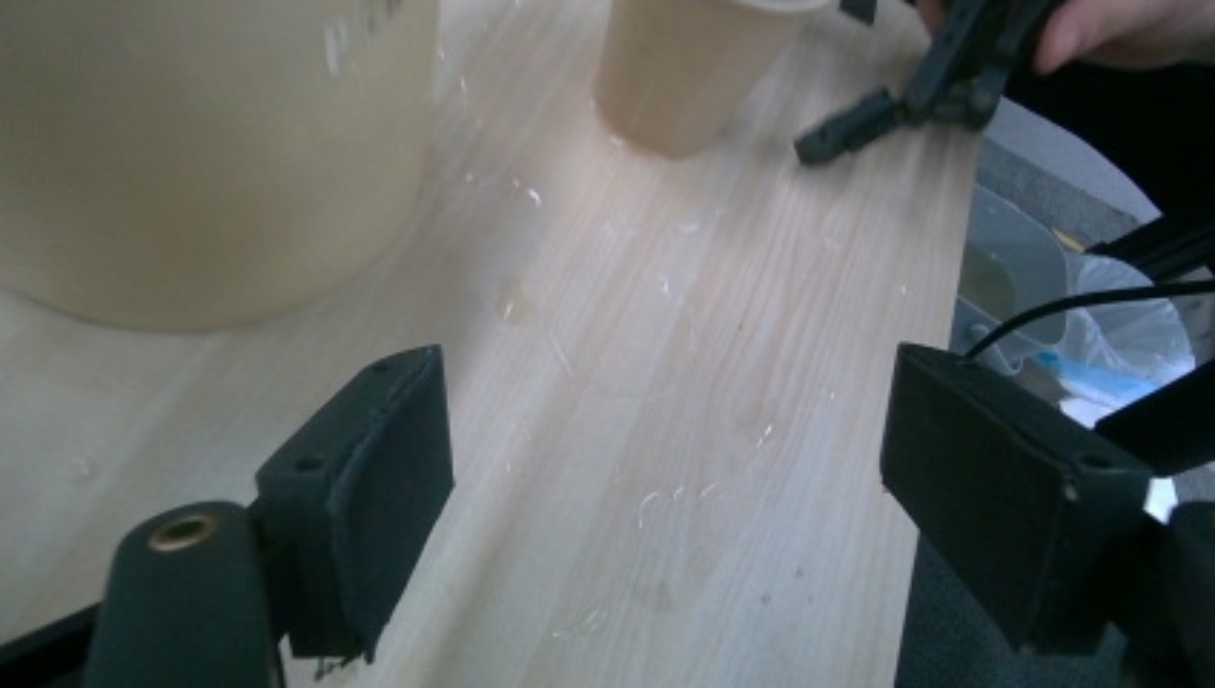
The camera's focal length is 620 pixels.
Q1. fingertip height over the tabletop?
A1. 3.4 inches.

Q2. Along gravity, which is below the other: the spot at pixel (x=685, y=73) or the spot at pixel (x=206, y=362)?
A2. The spot at pixel (x=206, y=362).

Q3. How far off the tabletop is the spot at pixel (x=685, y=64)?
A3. 2.0 inches.

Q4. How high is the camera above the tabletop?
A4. 7.3 inches.

